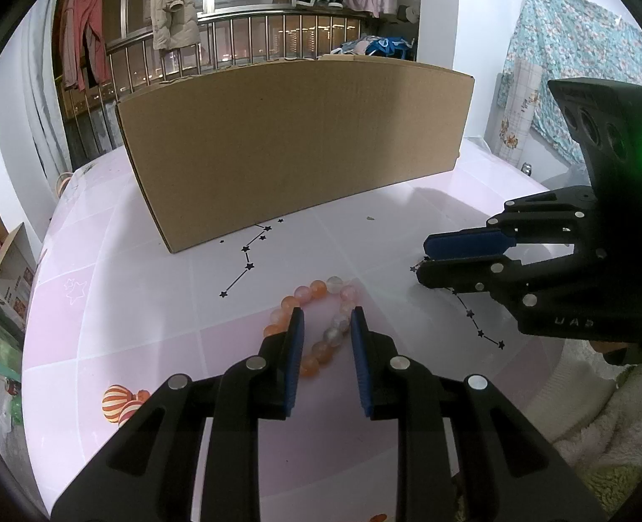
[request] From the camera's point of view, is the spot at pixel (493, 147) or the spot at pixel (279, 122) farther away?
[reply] the spot at pixel (493, 147)
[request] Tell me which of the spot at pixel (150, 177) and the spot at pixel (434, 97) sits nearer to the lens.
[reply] the spot at pixel (150, 177)
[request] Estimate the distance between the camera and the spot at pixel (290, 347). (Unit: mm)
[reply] approximately 88 millimetres
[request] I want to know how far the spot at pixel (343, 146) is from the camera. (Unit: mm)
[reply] approximately 171 millimetres
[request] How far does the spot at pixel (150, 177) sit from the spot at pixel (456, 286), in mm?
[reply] approximately 184 millimetres
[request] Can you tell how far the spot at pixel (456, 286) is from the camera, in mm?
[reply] approximately 125 millimetres
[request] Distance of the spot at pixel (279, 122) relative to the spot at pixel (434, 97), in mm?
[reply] approximately 138 millimetres
